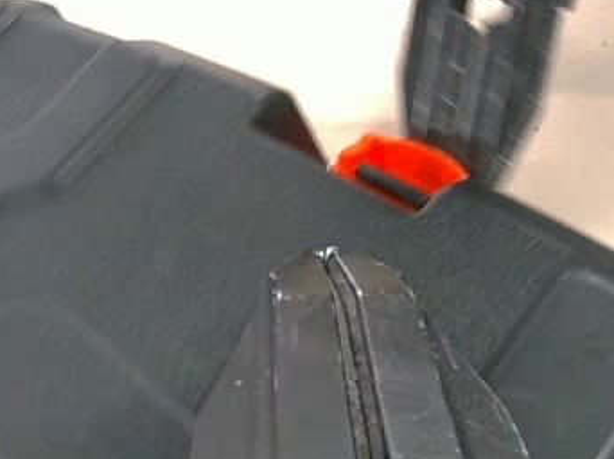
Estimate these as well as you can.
camera-to-spot at pixel column 517, row 386 distance: 11.0 centimetres
camera-to-spot at pixel column 478, row 189 distance: 12.8 centimetres
camera-to-spot at pixel column 121, row 320 distance: 12.4 centimetres
camera-to-spot at pixel column 548, row 223 distance: 12.3 centimetres
camera-to-spot at pixel column 561, row 391 distance: 10.9 centimetres
camera-to-spot at pixel column 406, row 54 distance: 15.8 centimetres
